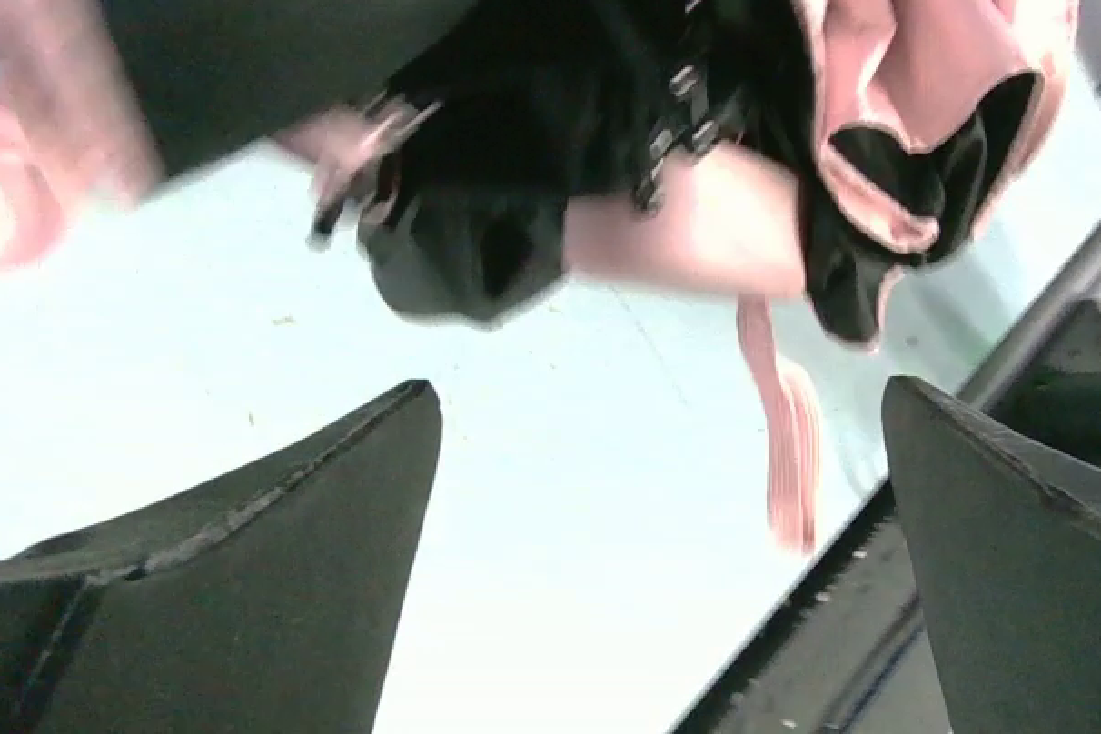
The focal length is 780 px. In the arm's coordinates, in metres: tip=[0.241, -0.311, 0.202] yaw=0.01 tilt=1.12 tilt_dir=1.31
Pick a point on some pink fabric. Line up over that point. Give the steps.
Pink fabric: pixel (19, 202)
Going straight down, the gripper lands at: (434, 425)
Gap right in the picture ≈ -0.143 m
Gap up in the picture ≈ 0.073 m
Picture right, in the arm's axes = (cos(yaw), sin(yaw)) = (cos(0.01), sin(0.01)) = (1.000, 0.010)
Picture up, in the arm's axes = (-sin(yaw), cos(yaw)) = (-0.010, 1.000)
Move = gap right · picture right + gap up · picture up = -0.143 · (1.000, 0.010) + 0.073 · (-0.010, 1.000) = (-0.144, 0.072) m
Target = tip + move = (0.241, -0.311) + (-0.144, 0.072) = (0.097, -0.239) m
Length of the move = √((-0.144)² + 0.072²) = 0.161 m
Lined up to begin with (within 0.02 m)? 0.161 ≥ 0.02, so no
